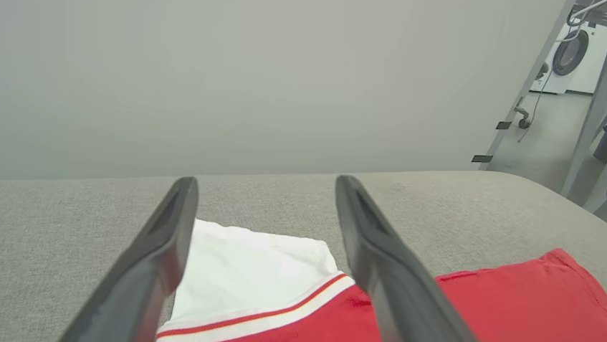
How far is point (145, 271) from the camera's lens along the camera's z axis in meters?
0.070

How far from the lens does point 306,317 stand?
26.8cm

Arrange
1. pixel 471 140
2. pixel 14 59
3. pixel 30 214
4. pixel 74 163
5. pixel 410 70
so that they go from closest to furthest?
1. pixel 30 214
2. pixel 14 59
3. pixel 74 163
4. pixel 410 70
5. pixel 471 140

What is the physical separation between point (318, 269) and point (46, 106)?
509 millimetres

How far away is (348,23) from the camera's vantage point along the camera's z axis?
0.624 meters

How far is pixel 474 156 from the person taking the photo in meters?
0.938

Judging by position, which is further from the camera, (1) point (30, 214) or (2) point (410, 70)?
(2) point (410, 70)

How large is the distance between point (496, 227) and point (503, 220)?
0.032m

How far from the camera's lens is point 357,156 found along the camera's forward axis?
799 mm

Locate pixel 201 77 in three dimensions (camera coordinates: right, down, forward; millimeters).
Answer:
(-175, -161, 578)

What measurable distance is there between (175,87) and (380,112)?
0.419 metres

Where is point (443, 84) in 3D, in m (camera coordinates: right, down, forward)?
(0.290, -0.183, 0.774)

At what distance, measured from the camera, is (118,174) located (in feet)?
2.017

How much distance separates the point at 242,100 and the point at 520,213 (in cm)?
46.4

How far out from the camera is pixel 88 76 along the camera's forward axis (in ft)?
1.672

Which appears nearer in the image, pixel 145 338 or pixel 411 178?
pixel 145 338

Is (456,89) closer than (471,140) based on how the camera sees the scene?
Yes

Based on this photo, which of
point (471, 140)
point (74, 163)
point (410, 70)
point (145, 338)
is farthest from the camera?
point (471, 140)

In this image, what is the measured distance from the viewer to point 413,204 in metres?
0.474

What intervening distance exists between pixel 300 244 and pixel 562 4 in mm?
804

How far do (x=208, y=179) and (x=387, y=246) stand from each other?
38.0cm

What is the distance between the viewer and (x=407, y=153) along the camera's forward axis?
0.849 meters

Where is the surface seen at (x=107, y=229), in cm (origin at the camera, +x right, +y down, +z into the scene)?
(-18.0, 5.4, 29.9)
